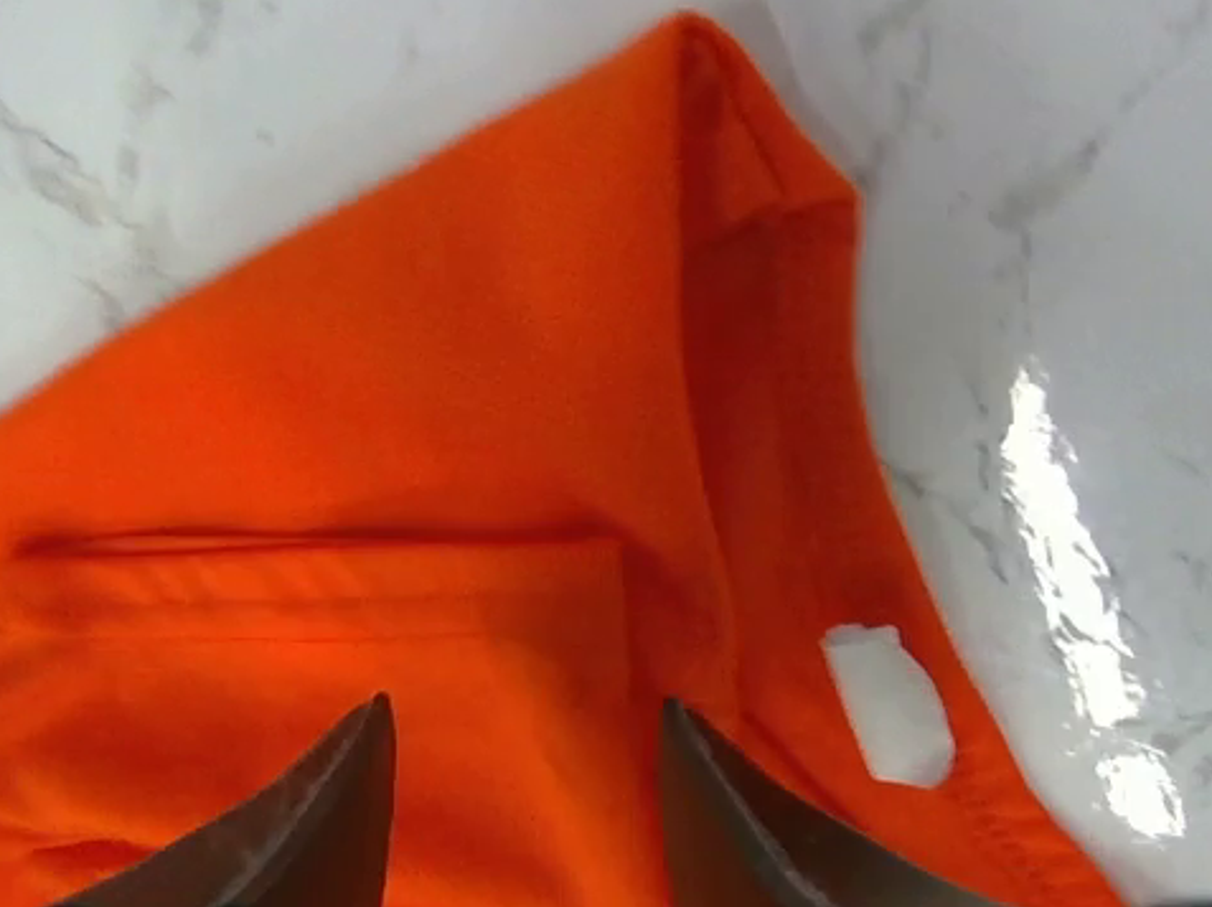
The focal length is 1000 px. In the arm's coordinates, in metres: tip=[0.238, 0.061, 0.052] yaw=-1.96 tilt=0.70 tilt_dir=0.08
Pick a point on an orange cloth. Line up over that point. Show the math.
Orange cloth: at (504, 453)
Spot straight below the gripper: (569, 682)
Offset right in the picture ≈ -0.012 m
Offset up in the picture ≈ 0.037 m
Picture right, in the arm's axes = (cos(yaw), sin(yaw)) = (cos(-1.96), sin(-1.96)) = (-0.379, -0.925)
Picture up, in the arm's axes = (-sin(yaw), cos(yaw)) = (0.925, -0.379)
Move = offset right * picture right + offset up * picture up = -0.012 * (-0.379, -0.925) + 0.037 * (0.925, -0.379) = (0.039, -0.003) m
Goal = tip + move = (0.238, 0.061) + (0.039, -0.003) = (0.277, 0.058) m
Distance to move = sqrt(0.039^2 + (-0.003)^2) = 0.039 m
Lined up to begin with (within 0.02 m)? 0.039 >= 0.02, so no
